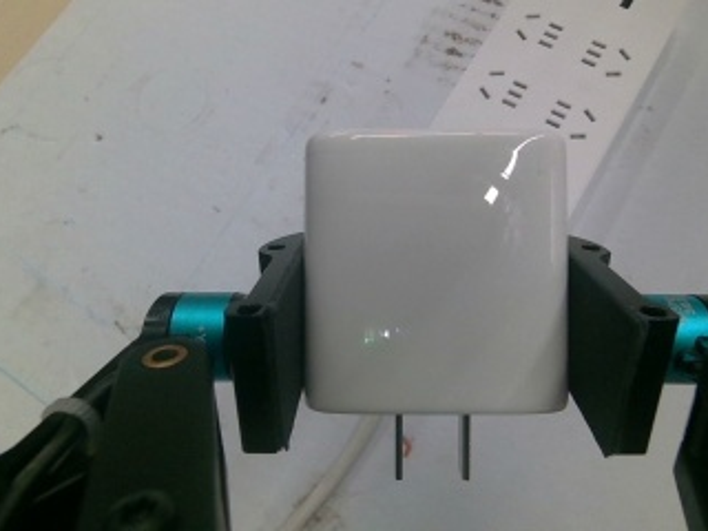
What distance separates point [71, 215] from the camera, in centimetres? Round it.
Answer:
Roughly 31 centimetres
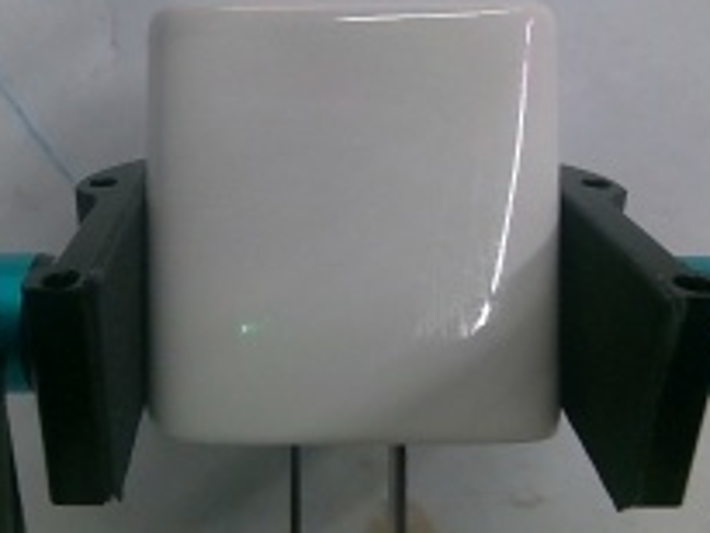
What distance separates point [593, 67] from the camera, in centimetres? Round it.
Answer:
Roughly 13 centimetres
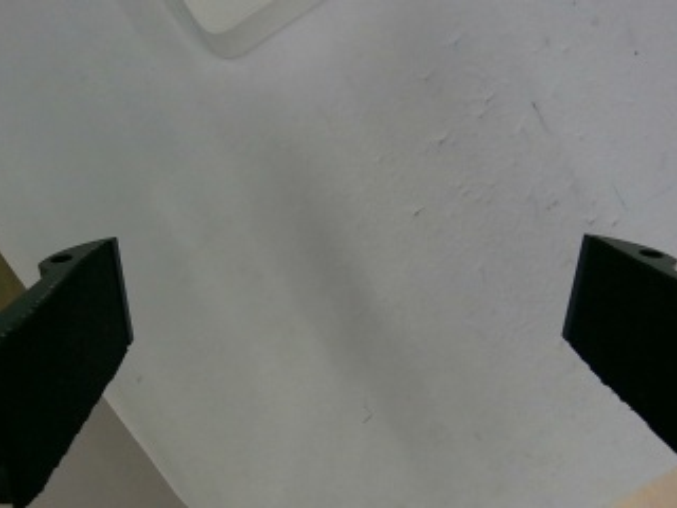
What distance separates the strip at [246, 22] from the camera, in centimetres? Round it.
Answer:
Roughly 17 centimetres
